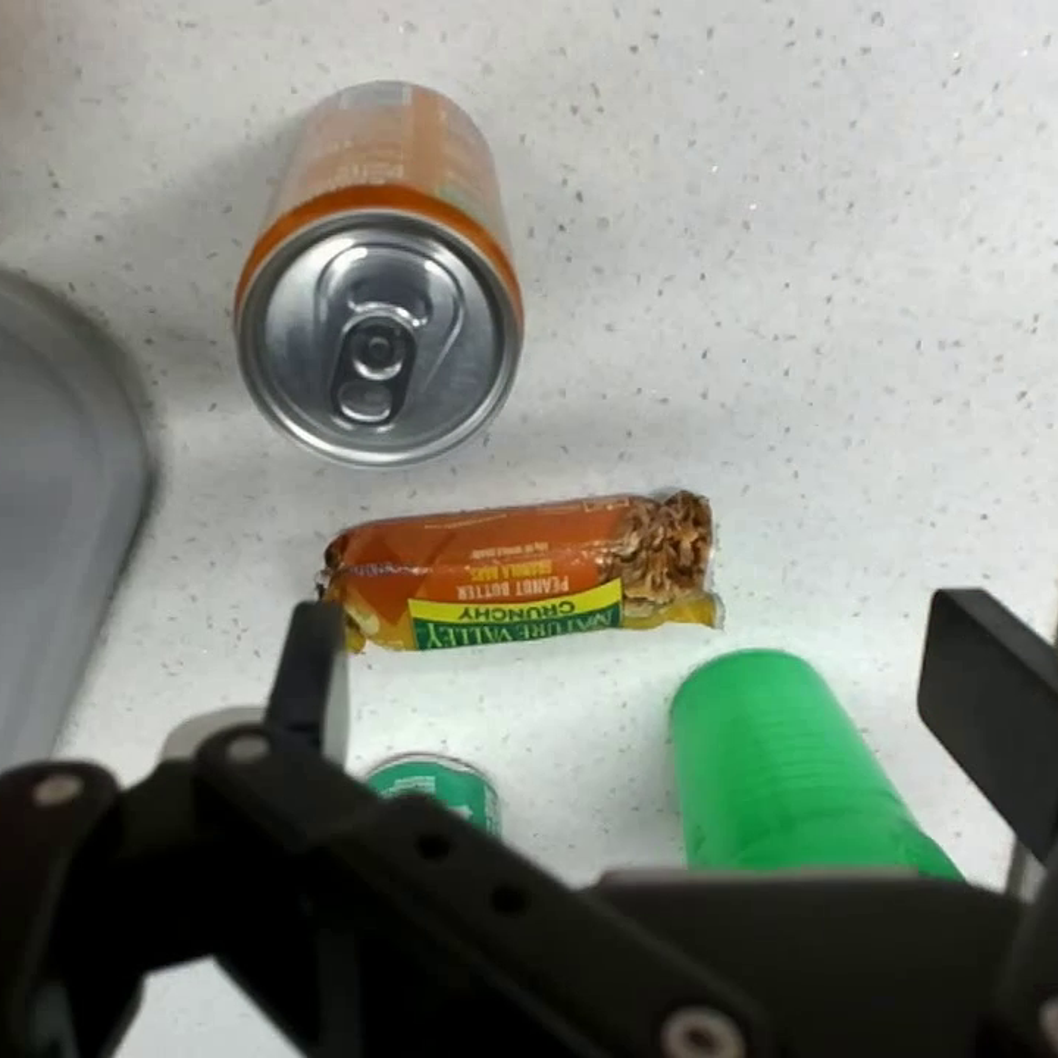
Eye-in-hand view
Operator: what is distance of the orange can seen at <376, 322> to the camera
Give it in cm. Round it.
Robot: Roughly 20 cm from the viewpoint.
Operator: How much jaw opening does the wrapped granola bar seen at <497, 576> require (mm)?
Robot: Roughly 43 mm.
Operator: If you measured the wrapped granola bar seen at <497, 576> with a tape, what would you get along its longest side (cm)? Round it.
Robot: Approximately 12 cm.
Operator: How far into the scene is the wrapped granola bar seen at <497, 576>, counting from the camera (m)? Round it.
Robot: I'd say 0.33 m.
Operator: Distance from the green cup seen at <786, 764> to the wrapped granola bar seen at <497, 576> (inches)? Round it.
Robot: Around 4 in, point to point.
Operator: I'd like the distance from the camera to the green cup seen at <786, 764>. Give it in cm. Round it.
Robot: 33 cm from the camera.
